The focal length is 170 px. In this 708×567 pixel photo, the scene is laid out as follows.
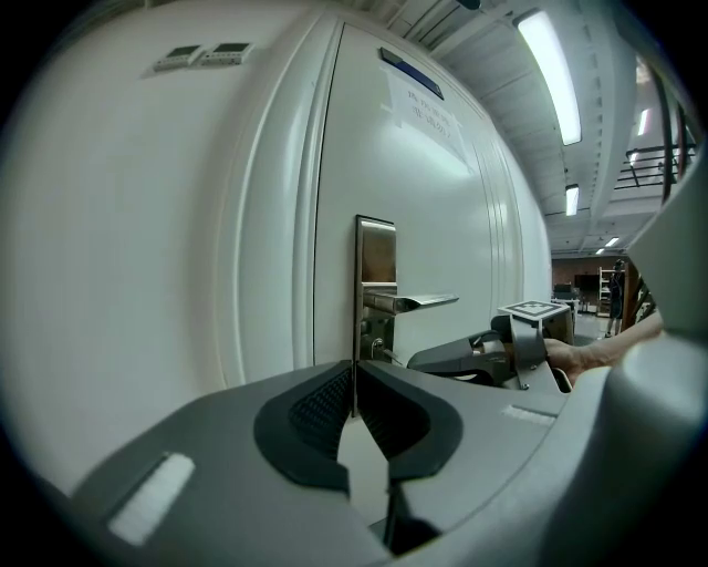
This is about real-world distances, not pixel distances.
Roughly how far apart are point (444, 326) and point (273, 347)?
0.331 metres

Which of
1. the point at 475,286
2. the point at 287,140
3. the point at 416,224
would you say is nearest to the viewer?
the point at 287,140

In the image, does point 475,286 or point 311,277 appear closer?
point 311,277

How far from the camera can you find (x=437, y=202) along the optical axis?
0.321m

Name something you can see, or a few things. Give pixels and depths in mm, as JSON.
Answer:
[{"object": "plate", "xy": [376, 277], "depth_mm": 243}]

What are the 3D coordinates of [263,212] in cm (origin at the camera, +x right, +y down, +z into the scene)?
(-10.0, -7.6, 16.7)

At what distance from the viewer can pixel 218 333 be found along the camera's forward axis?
0.150 metres

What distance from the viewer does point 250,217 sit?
159 mm

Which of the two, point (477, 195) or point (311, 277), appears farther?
point (477, 195)

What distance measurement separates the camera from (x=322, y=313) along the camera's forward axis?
0.713 ft

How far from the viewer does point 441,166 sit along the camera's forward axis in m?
0.335

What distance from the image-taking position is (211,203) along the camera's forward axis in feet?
0.479

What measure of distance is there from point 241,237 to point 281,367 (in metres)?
0.156

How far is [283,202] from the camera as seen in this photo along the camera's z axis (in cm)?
18.0

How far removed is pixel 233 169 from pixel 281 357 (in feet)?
0.744

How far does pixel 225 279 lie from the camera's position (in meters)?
0.150

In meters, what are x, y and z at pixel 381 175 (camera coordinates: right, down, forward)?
(0.047, -0.177, 0.255)

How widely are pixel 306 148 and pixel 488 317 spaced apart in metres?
0.636
